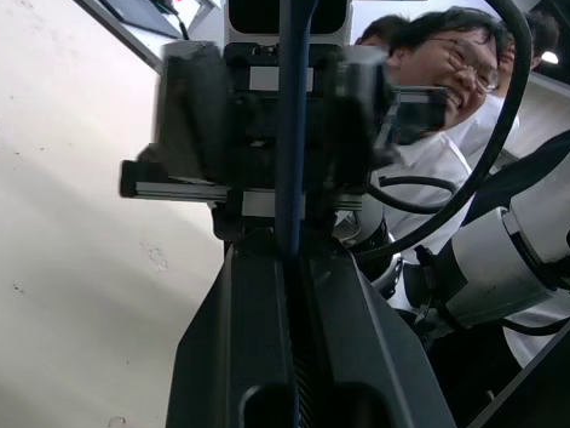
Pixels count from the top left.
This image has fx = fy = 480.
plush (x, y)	plush not found
the person at (441,43) z-depth	918mm
